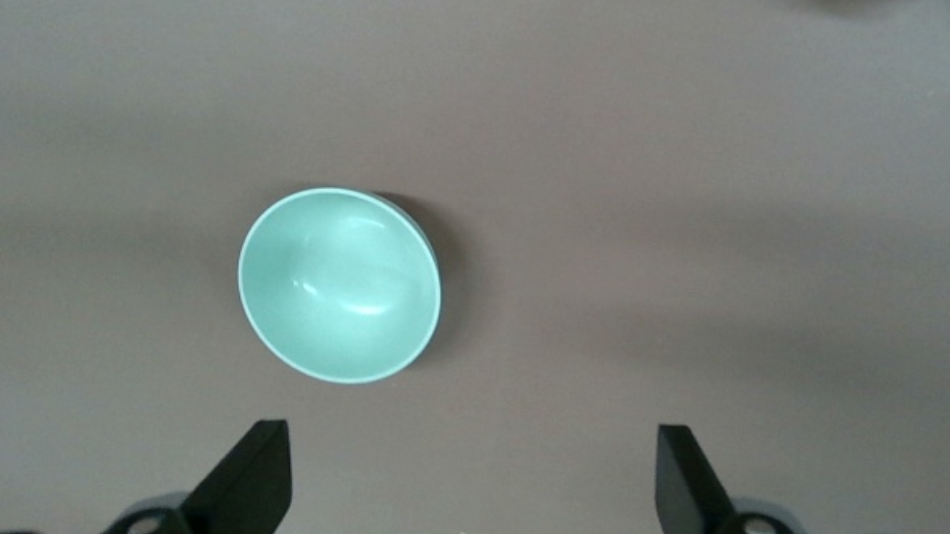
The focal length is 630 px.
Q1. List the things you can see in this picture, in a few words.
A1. A mint green bowl, two black gripper fingers

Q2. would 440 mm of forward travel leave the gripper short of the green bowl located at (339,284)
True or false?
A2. false

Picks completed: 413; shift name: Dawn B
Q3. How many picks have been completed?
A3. 413 picks have been completed.

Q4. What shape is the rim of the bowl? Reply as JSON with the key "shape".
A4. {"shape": "round"}

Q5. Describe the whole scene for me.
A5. A shiny mint green bowl sits on a plain greyish-brown surface, seen from above. Two black gripper fingers reach in from the bottom edge, one on each side. Soft shadows fall across the surface, and there is nothing inside the bowl.

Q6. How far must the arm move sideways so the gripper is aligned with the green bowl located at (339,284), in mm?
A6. 119 mm to the left

